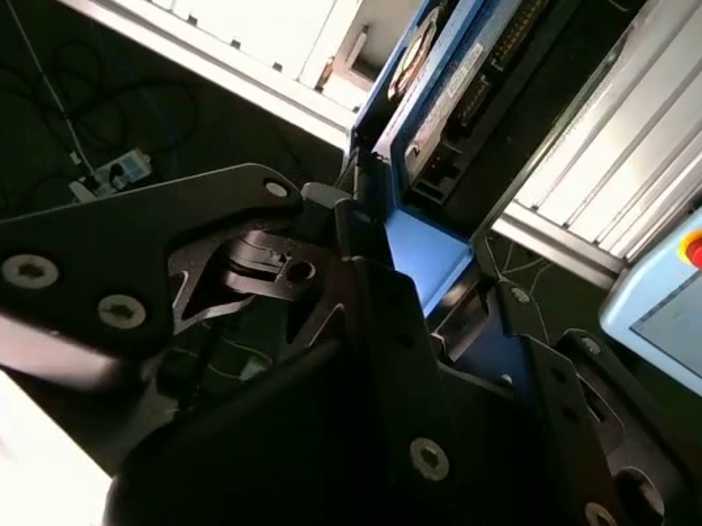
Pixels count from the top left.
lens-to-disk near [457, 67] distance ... 130 mm
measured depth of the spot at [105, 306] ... 69 mm
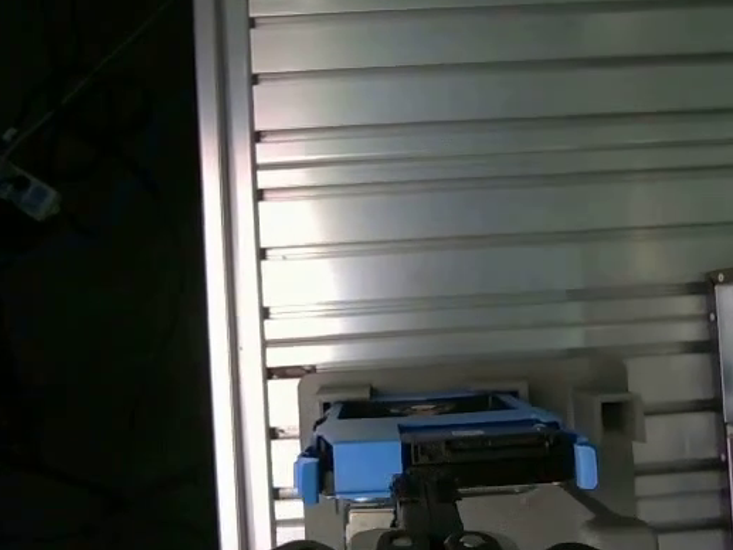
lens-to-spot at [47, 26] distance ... 1221 mm
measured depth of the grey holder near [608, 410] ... 334 mm
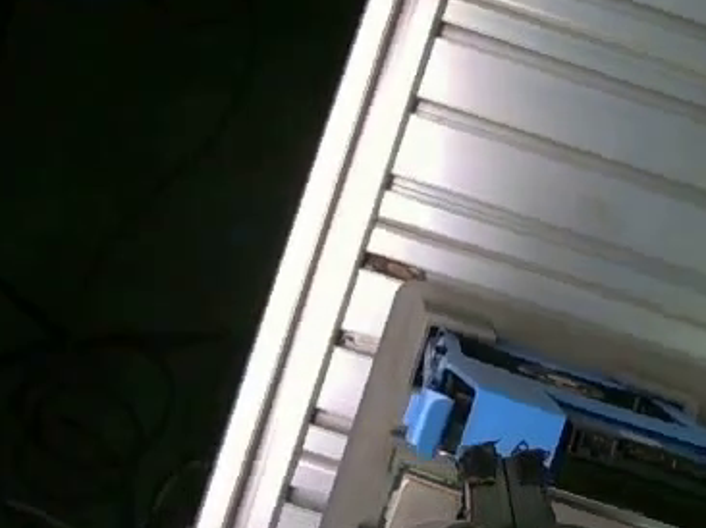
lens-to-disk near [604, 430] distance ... 213 mm
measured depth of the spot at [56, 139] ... 1210 mm
